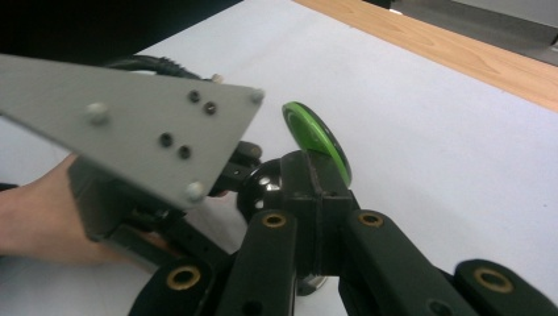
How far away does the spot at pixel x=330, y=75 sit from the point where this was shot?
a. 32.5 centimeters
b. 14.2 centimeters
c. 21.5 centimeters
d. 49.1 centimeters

a

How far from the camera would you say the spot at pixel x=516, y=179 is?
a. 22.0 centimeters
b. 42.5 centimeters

a

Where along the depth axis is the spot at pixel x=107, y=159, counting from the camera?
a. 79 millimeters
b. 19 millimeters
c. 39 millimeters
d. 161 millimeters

a

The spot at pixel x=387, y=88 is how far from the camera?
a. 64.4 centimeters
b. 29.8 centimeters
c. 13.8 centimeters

b

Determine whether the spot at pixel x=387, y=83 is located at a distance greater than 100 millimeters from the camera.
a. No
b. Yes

b

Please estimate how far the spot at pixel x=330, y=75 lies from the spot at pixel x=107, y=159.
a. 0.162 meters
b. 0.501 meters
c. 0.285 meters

c

